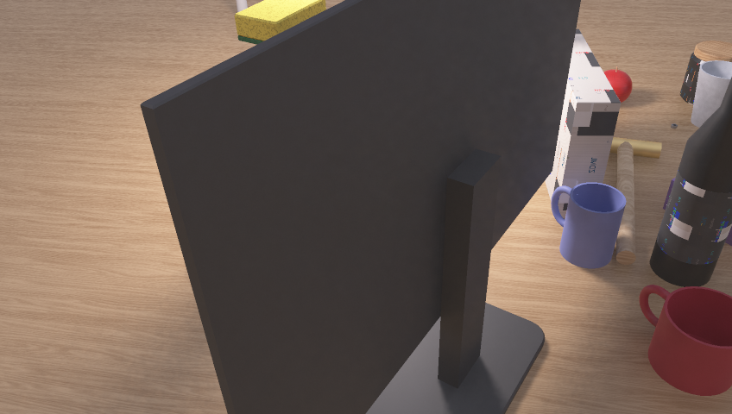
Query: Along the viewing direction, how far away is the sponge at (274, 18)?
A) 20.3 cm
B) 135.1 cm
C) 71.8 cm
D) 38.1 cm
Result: C
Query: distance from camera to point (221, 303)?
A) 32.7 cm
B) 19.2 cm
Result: A
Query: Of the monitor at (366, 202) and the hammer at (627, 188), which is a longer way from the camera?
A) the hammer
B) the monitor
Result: A
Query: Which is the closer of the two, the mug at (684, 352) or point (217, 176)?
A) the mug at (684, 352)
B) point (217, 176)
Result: B
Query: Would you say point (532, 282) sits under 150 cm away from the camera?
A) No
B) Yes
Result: B
